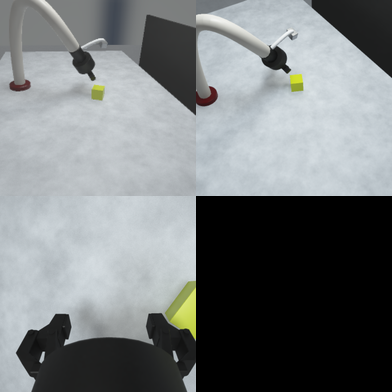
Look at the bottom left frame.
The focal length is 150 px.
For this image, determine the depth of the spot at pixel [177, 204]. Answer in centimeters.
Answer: ~17.5 centimeters
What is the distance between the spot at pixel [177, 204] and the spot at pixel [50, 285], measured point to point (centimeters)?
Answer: ~20.0 centimeters
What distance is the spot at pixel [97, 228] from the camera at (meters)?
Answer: ~0.209 meters
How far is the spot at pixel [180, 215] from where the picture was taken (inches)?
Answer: ~6.9 inches
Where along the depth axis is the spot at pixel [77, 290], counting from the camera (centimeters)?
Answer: ~22.4 centimeters
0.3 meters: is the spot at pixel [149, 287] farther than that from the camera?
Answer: No
